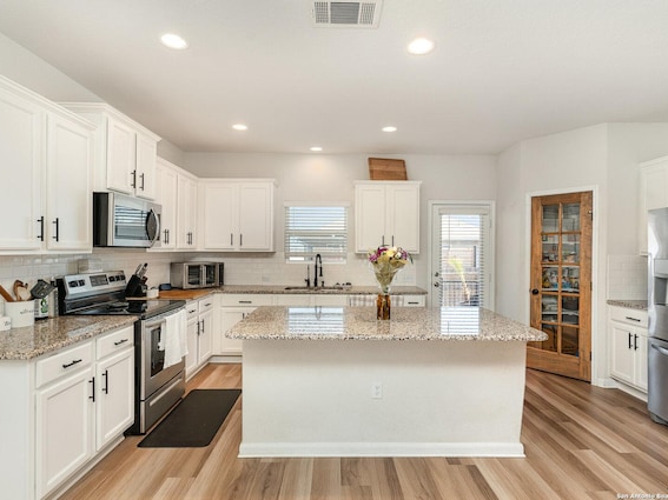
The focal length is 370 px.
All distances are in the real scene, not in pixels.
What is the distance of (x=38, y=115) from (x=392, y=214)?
3.76 metres

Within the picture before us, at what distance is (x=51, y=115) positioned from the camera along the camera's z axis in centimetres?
245

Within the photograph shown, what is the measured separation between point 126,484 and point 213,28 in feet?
9.53

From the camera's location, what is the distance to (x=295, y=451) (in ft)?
8.62

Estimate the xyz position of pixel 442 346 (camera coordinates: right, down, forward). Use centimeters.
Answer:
(77, 68, 263)

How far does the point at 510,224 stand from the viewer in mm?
4927

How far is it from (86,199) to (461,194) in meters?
4.51

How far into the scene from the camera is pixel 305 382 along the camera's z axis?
2637mm

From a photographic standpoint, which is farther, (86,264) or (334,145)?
(334,145)

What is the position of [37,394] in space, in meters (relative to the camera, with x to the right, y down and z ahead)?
(-1.53, 0.75, 1.95)

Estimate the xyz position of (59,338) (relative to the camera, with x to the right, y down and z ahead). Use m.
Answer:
(-1.56, 0.50, 2.15)

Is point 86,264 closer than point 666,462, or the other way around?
point 666,462

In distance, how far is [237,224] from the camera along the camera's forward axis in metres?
5.03

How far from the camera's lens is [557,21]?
221cm

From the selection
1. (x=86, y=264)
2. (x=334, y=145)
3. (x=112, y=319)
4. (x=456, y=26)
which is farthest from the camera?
(x=334, y=145)

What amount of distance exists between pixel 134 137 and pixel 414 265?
147 inches

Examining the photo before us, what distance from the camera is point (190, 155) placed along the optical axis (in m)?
5.40

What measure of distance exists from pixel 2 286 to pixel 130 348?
876mm

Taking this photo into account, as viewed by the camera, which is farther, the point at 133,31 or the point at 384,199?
the point at 384,199

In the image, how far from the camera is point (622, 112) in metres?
3.66

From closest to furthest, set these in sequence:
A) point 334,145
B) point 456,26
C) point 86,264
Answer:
point 456,26
point 86,264
point 334,145

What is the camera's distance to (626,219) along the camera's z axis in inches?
157

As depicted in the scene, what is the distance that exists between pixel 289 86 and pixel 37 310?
8.31ft
